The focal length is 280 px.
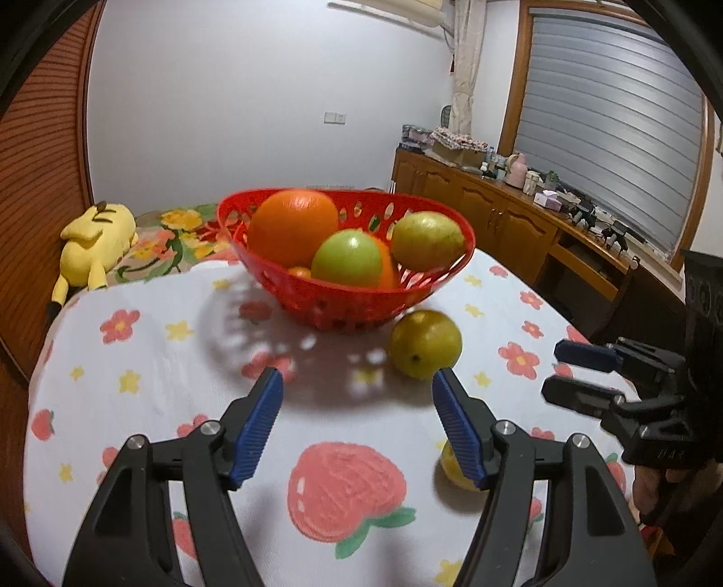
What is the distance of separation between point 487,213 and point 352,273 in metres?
1.58

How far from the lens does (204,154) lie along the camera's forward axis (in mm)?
1522

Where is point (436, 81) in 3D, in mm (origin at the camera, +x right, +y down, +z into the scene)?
(680, -1924, 1810)

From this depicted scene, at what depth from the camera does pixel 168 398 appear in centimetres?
17.2

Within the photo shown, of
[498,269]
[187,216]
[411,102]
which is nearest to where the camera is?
[498,269]

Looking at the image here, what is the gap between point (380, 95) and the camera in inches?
69.58

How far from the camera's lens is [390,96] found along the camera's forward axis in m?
1.80

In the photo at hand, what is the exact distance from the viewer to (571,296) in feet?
4.35

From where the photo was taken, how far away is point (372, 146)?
2.04 m

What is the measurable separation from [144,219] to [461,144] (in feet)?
6.03

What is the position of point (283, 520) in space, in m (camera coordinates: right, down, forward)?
(-0.046, 0.133, 0.124)

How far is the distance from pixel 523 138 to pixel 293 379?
2.17m

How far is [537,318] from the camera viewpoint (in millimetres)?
337

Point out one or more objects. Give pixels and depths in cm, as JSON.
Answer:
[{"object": "green round fruit", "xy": [348, 258], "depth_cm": 18.2}, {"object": "counter", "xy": [149, 361], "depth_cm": 19.2}, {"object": "floral bed", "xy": [180, 230], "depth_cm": 94.3}, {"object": "yellow-green fruit", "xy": [427, 239], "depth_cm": 22.0}]

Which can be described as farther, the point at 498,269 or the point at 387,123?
the point at 387,123

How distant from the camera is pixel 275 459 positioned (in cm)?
15.8

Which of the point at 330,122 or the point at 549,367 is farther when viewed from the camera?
the point at 330,122

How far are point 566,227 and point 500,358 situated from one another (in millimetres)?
1223
